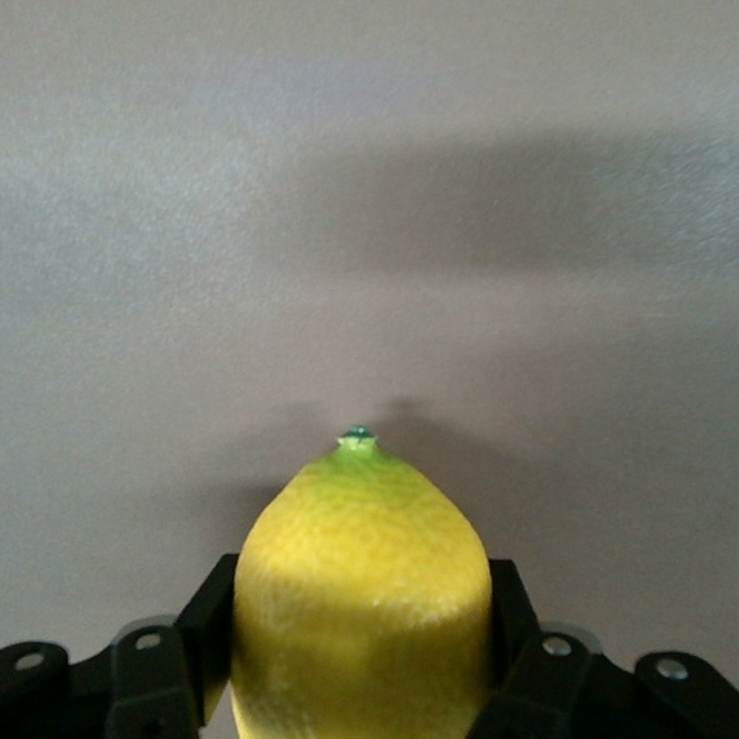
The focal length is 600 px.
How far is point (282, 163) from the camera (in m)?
0.147
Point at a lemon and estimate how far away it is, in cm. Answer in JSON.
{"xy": [364, 588], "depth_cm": 11.9}
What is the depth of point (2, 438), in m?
0.167
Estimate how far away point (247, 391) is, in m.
0.163
